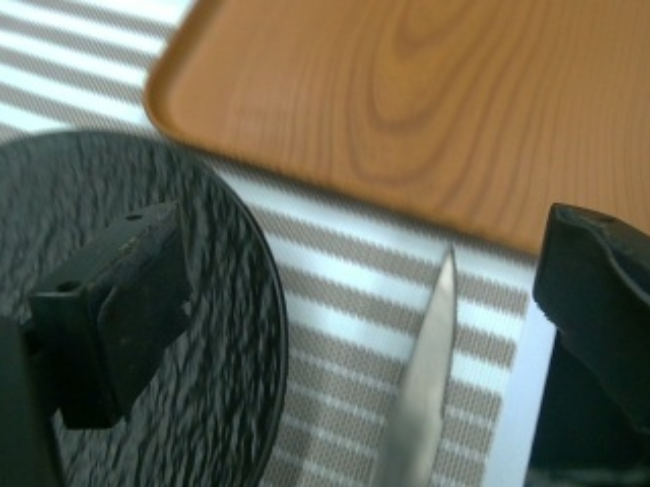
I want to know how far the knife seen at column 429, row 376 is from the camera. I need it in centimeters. 17.7 cm
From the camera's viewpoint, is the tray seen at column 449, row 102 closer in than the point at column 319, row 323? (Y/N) N
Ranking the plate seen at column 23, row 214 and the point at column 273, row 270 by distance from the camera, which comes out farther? The plate seen at column 23, row 214
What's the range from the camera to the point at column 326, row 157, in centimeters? 21.4 cm
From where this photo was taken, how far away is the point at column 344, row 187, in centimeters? 20.5 cm
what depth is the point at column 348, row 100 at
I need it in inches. 8.9 in
